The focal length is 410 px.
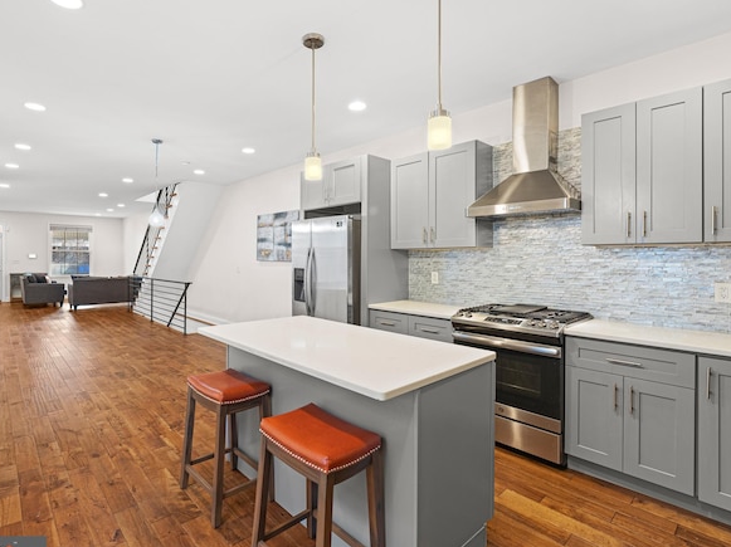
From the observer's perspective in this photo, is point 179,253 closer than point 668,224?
No

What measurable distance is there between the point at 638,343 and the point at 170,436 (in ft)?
10.5

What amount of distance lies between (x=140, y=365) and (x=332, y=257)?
288 cm

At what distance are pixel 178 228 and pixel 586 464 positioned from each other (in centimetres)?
751

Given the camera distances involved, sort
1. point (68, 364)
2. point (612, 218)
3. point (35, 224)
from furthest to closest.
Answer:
1. point (35, 224)
2. point (68, 364)
3. point (612, 218)

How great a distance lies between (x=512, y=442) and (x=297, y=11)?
307cm

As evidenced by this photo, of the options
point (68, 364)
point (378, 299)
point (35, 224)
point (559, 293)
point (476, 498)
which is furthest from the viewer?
point (35, 224)

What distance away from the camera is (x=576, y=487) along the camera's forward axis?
8.27 feet

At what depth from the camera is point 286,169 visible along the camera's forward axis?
241 inches

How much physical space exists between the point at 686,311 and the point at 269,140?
13.8 feet

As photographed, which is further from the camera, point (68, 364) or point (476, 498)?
point (68, 364)

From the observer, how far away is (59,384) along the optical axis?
13.7ft

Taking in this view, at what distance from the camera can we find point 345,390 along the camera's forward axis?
1.85 meters

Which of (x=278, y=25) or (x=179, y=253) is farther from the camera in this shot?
(x=179, y=253)

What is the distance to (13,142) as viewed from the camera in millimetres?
4683

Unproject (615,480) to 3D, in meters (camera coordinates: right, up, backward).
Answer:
(1.51, -1.25, -2.55)

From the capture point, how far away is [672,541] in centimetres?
205

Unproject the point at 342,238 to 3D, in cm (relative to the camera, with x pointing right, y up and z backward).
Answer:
(-22, 34, -396)

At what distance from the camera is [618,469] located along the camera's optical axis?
8.14 ft

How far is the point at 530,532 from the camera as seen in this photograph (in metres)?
2.09

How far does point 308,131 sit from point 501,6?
2.61m

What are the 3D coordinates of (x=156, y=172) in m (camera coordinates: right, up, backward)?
(-3.37, 1.63, -6.45)

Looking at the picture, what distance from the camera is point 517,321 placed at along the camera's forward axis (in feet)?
9.32
